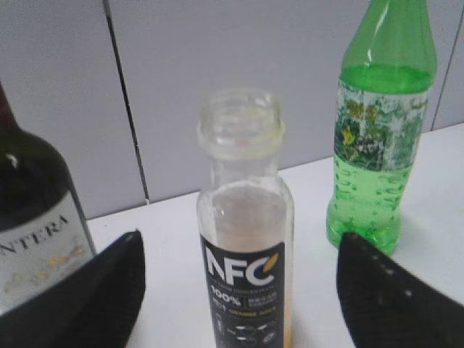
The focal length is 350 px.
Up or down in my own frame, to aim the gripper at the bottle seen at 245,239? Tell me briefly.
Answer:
Go down.
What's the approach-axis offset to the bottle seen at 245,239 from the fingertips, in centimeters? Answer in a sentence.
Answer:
The axial distance from the jaws to the bottle seen at 245,239 is 4.8 cm.
